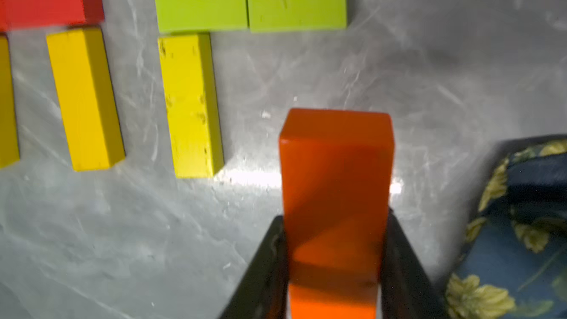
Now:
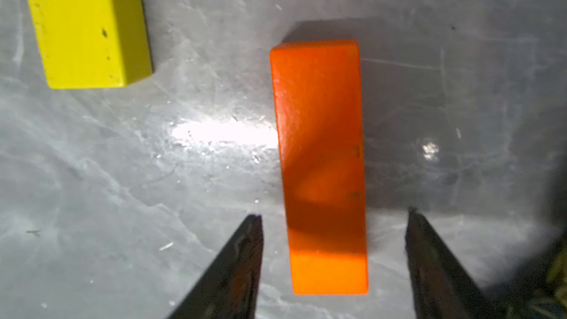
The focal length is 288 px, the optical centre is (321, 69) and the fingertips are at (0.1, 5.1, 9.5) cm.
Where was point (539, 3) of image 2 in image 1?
[425, 129]
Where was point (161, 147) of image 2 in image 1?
[226, 206]
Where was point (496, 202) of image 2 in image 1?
[417, 240]
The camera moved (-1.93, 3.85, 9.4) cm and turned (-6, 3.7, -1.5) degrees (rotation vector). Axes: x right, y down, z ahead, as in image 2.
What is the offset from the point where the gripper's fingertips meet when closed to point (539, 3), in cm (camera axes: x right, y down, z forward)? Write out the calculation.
Match in image 1: (425, 129)
Lens distortion: small
Without the rotation = (425, 129) rotated by (6, -3.7, 1.5) degrees = (402, 100)
Disparity in x = 402 − 539 = -137 px
Pixels from centre = 402 − 321 = 81 px
Depth = (focal length × move right − pixels from centre × move ahead) / disparity = (288 × (-1.93) − 81 × 9.4) / (-137) = (-555.84 − 761.4) / (-137) = -1317.24 / (-137) = 9.6 cm
Right of the camera ≈ 7.3 cm
Down from the camera ≈ -2.0 cm
From the fingertips = (right, down, depth) − fingertips = (7.3, -2.0, 9.6) − (0.1, 5.1, 9.5) = (7.2, -7.1, 0.1) cm
Between the fingers? no
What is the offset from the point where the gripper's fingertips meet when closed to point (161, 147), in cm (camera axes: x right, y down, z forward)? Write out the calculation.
Match in image 1: (226, 206)
Lens distortion: small
Without the rotation = (226, 206) rotated by (6, -3.7, 1.5) degrees = (206, 171)
Disparity in x = 206 − 161 = 45 px
Pixels from centre = 206 − 321 = -115 px
Depth = (focal length × move right − pixels from centre × move ahead) / disparity = (288 × (-1.93) − (-115) × 9.4) / 45 = (-555.84 − (-1081)) / 45 = 525.16 / 45 = 11.7 cm
Right of the camera ≈ -6.6 cm
Down from the camera ≈ 2.9 cm
From the fingertips = (right, down, depth) − fingertips = (-6.6, 2.9, 11.7) − (0.1, 5.1, 9.5) = (-6.7, -2.2, 2.2) cm
Between the fingers? no
